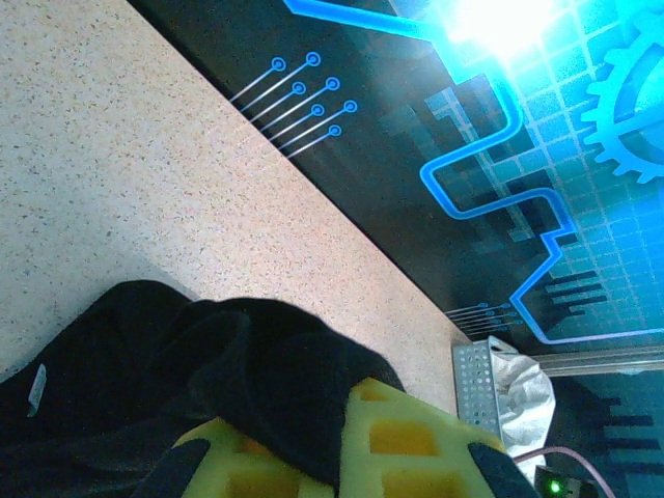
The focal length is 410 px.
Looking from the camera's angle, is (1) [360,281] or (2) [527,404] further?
(2) [527,404]

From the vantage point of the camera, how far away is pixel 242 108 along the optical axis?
527 millimetres

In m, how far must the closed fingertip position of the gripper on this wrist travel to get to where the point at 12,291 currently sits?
0.30

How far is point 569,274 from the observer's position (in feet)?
2.29

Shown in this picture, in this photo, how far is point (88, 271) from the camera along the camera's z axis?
0.33m

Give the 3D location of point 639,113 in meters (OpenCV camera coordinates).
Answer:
(0.349, -0.153, 0.453)

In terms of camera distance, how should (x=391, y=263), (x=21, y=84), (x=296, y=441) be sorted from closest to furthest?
(x=296, y=441)
(x=21, y=84)
(x=391, y=263)

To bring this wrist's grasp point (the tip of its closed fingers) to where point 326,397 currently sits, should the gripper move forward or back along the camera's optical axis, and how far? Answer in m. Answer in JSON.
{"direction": "back", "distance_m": 0.017}

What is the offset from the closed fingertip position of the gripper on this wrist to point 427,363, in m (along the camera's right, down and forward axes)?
(0.178, 0.180, 0.658)

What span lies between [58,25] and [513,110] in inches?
18.76

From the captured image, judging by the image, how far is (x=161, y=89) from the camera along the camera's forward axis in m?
0.43

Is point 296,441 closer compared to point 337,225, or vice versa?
point 296,441

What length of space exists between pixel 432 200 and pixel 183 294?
38.9cm

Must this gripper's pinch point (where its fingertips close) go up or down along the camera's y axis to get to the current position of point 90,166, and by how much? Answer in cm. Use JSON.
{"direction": "up", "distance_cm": 10.7}

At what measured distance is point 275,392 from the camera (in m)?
0.08

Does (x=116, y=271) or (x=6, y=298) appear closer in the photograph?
(x=6, y=298)

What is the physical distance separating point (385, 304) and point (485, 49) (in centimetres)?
40.9

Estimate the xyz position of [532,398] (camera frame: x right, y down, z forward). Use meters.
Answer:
(0.409, 0.306, 0.815)

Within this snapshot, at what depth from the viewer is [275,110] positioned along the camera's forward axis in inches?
20.59

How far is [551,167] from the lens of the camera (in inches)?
20.81

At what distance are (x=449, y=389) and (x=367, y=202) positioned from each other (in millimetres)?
423

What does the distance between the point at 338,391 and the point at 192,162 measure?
0.41m

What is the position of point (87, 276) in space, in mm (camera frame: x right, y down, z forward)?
(-200, 23, 329)

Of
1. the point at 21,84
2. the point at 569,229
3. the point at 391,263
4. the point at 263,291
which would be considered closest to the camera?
the point at 21,84

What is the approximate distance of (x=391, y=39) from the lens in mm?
430

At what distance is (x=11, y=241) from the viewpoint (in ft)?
0.96

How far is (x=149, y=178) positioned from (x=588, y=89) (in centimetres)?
47.6
